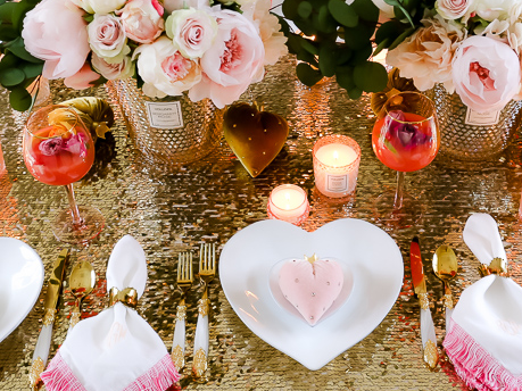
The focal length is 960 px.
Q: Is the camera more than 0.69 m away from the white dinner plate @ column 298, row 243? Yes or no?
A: yes
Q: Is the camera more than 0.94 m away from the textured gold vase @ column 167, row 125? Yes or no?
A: yes
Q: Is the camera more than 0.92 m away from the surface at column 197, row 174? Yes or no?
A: yes
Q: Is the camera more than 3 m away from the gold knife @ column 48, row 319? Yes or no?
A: no
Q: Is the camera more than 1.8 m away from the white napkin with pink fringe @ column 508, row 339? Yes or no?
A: no
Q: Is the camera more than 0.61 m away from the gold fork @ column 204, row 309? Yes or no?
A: yes
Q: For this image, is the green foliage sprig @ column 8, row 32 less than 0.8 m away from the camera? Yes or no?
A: no
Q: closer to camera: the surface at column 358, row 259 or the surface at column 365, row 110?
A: surface at column 358, row 259
